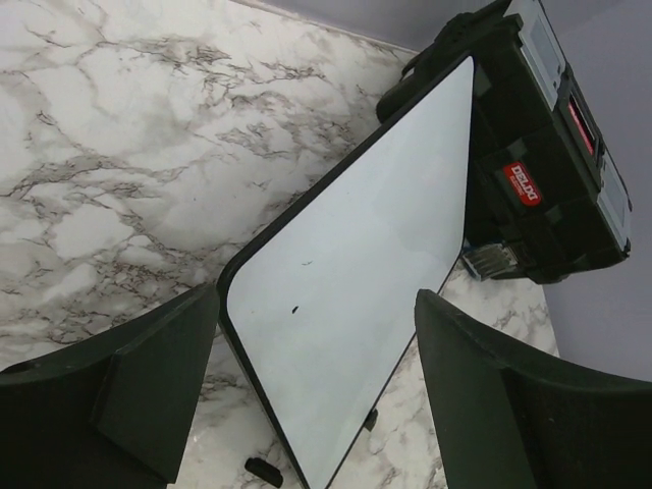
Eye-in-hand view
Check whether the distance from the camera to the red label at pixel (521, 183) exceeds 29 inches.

no

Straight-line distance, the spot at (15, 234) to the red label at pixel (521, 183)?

~22.3 inches

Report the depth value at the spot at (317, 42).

~21.3 inches

